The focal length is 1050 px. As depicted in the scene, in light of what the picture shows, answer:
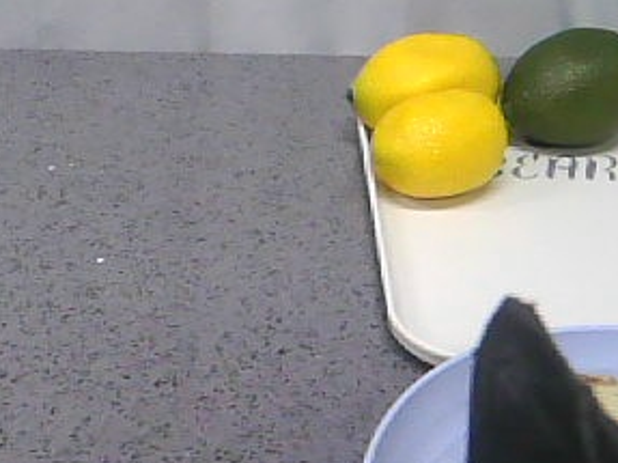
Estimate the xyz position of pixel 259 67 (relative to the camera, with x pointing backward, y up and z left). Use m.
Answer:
(-0.741, 0.115, 0.035)

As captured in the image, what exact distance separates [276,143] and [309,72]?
0.12 metres

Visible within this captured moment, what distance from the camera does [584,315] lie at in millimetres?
499

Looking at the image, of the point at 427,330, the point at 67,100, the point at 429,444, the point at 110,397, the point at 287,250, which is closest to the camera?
the point at 429,444

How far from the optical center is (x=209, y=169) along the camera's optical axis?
23.95 inches

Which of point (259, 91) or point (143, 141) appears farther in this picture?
point (259, 91)

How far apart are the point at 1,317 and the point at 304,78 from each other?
324 millimetres

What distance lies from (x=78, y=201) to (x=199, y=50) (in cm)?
23.1

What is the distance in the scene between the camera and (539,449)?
0.326 feet

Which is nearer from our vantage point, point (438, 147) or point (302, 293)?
point (302, 293)

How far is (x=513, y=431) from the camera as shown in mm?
104

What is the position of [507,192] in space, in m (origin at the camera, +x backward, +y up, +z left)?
(-0.595, 0.022, -0.108)

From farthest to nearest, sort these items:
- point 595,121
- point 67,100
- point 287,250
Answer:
1. point 67,100
2. point 595,121
3. point 287,250

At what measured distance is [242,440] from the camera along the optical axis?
41.5 cm

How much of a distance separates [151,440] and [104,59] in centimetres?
40.3

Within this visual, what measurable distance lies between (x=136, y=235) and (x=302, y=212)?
0.09 m

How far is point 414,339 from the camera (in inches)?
17.81

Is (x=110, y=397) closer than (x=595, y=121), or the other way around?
(x=110, y=397)

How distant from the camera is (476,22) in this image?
76.4cm

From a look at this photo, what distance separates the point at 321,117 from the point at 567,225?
0.582 feet

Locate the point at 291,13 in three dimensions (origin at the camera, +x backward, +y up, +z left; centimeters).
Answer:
(-75.2, 15.5, 1.2)

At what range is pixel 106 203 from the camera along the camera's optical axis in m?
0.57

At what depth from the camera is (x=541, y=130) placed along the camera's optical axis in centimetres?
62.0
